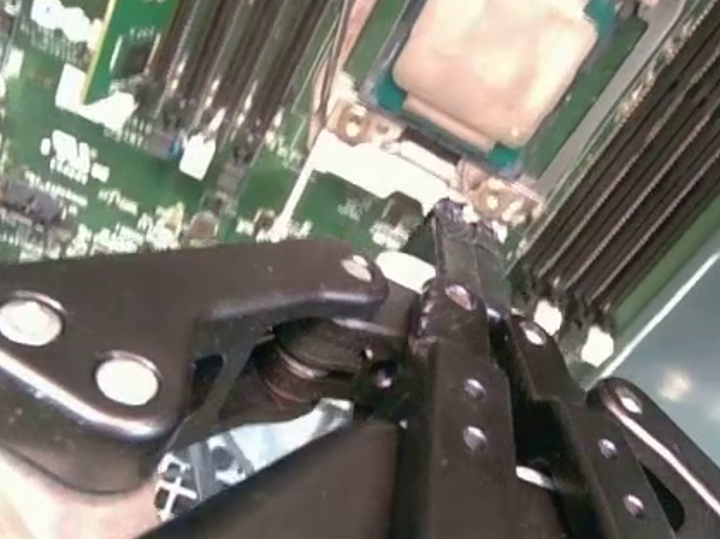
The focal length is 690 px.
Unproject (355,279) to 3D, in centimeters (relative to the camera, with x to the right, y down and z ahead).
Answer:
(-0.1, 0.2, 10.9)

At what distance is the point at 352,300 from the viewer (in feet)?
0.346

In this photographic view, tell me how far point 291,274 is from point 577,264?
5.35 inches

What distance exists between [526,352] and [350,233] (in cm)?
10.9

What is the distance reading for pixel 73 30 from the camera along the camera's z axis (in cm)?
19.2

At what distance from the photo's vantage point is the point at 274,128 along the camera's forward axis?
202mm

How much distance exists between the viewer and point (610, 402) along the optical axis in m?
0.112

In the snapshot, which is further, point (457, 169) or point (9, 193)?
point (9, 193)

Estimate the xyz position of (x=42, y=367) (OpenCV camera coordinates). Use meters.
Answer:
(-0.030, 0.009, 0.066)

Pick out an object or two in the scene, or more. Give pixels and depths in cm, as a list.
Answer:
- cpu (503, 28): 17.4 cm

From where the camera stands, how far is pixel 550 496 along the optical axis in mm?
88

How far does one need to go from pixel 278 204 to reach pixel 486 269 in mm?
90

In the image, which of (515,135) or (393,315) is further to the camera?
(515,135)

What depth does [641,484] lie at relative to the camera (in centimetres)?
8.7

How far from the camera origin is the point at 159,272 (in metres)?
0.088

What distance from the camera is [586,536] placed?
7.9cm

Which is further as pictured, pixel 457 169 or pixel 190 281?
pixel 457 169

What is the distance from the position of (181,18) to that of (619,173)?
0.130 m
